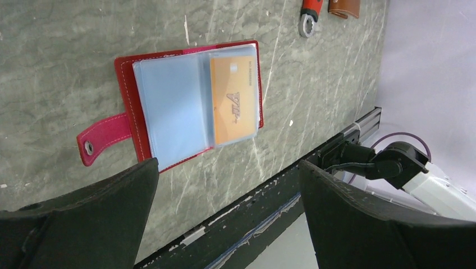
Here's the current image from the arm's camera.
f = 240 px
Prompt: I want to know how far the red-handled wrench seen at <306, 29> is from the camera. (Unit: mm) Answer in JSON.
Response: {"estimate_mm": 343}

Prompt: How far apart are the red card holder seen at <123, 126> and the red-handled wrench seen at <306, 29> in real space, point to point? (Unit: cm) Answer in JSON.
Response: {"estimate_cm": 28.3}

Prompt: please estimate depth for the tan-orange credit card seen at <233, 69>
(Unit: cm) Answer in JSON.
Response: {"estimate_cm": 23.9}

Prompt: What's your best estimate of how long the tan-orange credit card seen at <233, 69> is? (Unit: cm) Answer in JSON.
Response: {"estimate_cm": 8.6}

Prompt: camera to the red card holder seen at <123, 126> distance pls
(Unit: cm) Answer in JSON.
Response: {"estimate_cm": 19.1}

